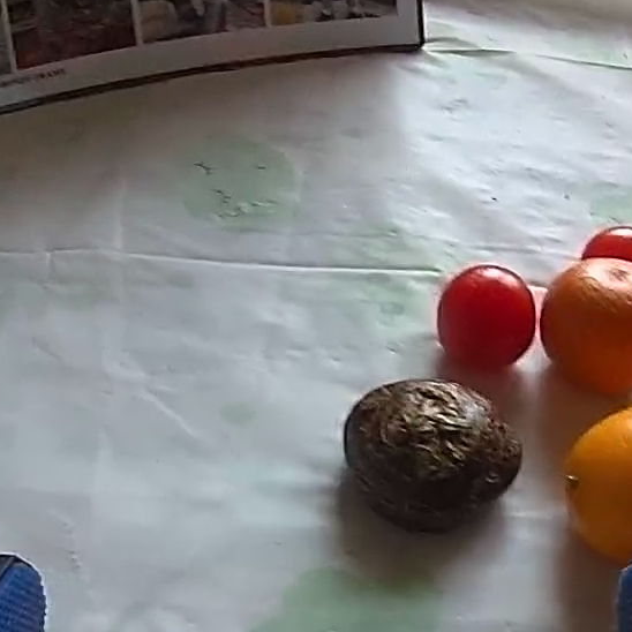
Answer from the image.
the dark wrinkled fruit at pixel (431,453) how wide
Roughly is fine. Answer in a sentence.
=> It's about 4 cm across.
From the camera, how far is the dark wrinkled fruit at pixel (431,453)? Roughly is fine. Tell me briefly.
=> 15 cm from the camera.
